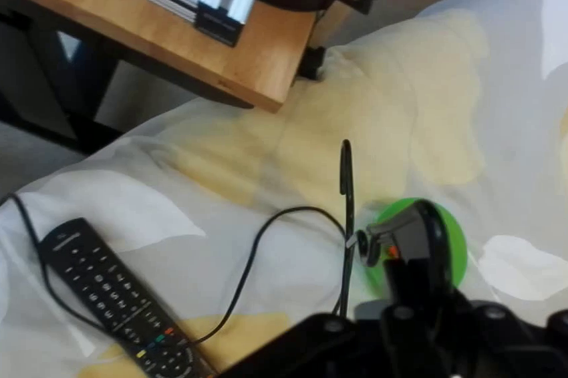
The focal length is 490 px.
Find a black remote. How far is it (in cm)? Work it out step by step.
Location: (131, 316)
Opposite edges: (105, 328), (147, 290)
Apparent size = sqrt((147 - 105)^2 + (328 - 290)^2) = 57 px
Actual size: about 5.0 cm
Distance = focal length * actual size / apparent size = 490 * 5.0 / 57 = 43.0 cm
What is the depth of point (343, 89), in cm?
55.4
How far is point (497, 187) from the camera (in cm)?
61.2
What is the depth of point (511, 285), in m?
0.61
